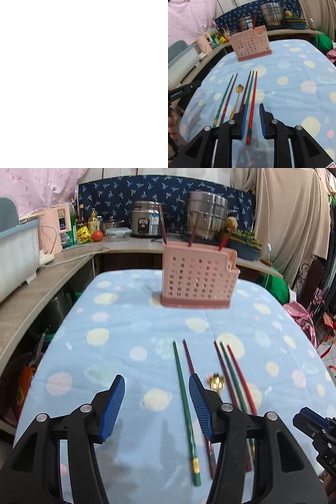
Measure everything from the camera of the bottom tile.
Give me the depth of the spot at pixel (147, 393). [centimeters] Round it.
21 centimeters
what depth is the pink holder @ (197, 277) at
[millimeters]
334 millimeters
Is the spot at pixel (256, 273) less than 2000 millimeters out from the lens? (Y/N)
Y
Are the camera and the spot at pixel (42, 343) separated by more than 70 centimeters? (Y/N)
N
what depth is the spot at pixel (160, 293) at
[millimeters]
423 millimeters
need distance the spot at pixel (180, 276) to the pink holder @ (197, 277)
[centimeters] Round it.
4 centimeters
